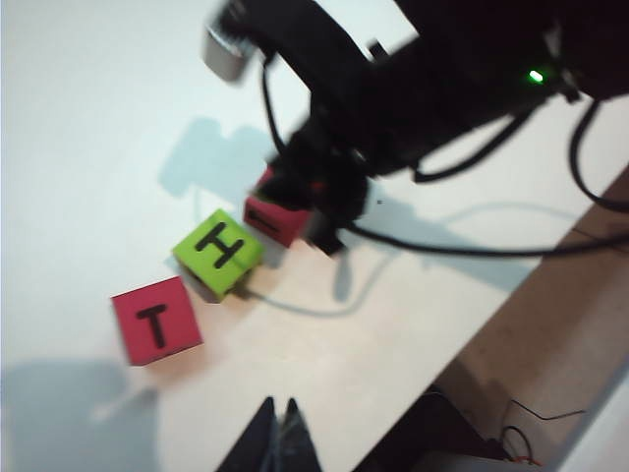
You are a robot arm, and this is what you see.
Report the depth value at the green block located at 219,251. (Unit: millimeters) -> 350 mm
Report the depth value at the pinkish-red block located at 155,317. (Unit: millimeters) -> 326 mm
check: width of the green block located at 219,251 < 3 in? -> yes
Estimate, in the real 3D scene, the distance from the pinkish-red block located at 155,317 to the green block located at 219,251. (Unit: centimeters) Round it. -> 7 cm
